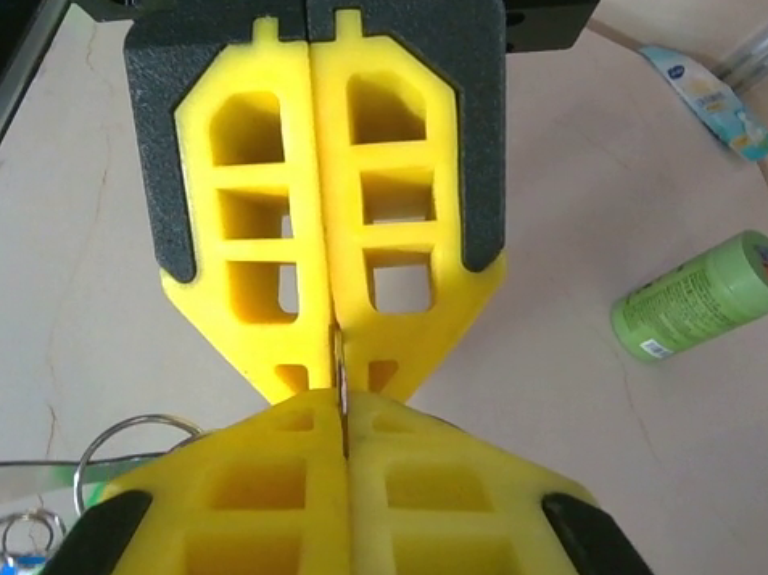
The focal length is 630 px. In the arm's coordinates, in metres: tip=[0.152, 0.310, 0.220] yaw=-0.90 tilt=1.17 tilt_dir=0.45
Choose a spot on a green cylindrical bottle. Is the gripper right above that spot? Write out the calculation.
Green cylindrical bottle: pixel (744, 277)
Where the gripper would land: (104, 572)
Error right in the picture ≈ 0.314 m
Error up in the picture ≈ 0.156 m
Picture right, in the arm's axes = (cos(yaw), sin(yaw)) = (cos(-0.90), sin(-0.90)) = (0.622, -0.783)
Picture up, in the arm's axes = (-sin(yaw), cos(yaw)) = (0.783, 0.622)
Move = error right · picture right + error up · picture up = 0.314 · (0.622, -0.783) + 0.156 · (0.783, 0.622) = (0.317, -0.149) m
Target = tip + move = (0.152, 0.310) + (0.317, -0.149) = (0.469, 0.161) m
Length of the move = √(0.317² + (-0.149)²) = 0.350 m
Lined up (within 0.02 m)? 0.350 ≥ 0.02, so no
